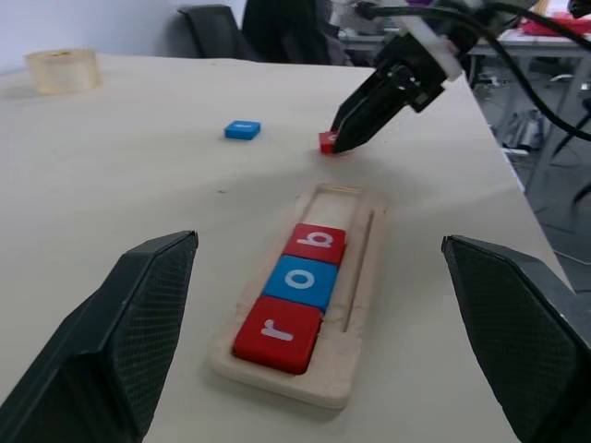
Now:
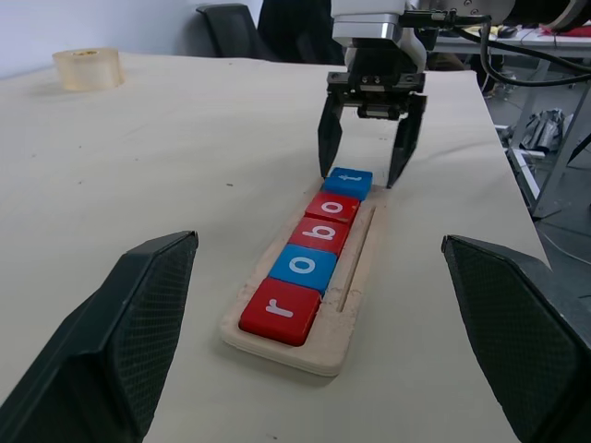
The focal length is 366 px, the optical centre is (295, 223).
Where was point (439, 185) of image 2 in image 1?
[438, 187]
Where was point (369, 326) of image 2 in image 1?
[377, 347]
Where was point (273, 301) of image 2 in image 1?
[270, 322]
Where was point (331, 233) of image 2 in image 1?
[328, 239]
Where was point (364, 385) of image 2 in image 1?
[376, 417]
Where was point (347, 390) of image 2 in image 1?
[357, 425]
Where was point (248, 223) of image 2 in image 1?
[239, 234]
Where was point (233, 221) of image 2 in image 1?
[221, 231]
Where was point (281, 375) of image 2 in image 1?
[282, 408]
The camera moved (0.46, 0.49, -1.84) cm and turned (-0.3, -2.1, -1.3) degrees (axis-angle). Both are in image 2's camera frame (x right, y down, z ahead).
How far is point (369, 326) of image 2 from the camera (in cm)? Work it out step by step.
Match in image 1: (377, 347)
Lens distortion: small
Corrected for the turn = (377, 347) rotated by (0.3, 2.1, 1.3) degrees = (388, 348)
Shift in y = 348 − 326 = 22 px
Pixels from centre = 348 − 223 = 125 px
Depth = (focal length × move down − pixels from centre × move ahead) / shift = (366 × 0.49 − 125 × (-1.84)) / 22 = (179.34 − (-230)) / 22 = 409.34 / 22 = 18.6 cm
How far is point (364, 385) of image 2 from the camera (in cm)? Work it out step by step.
Match in image 1: (376, 417)
Lens distortion: small
Corrected for the turn = (376, 417) rotated by (0.3, 2.1, 1.3) degrees = (385, 418)
Shift in y = 418 − 385 = 33 px
Pixels from centre = 418 − 223 = 195 px
Depth = (focal length × move down − pixels from centre × move ahead) / shift = (366 × 0.49 − 195 × (-1.84)) / 33 = (179.34 − (-358.8)) / 33 = 538.14 / 33 = 16.3 cm
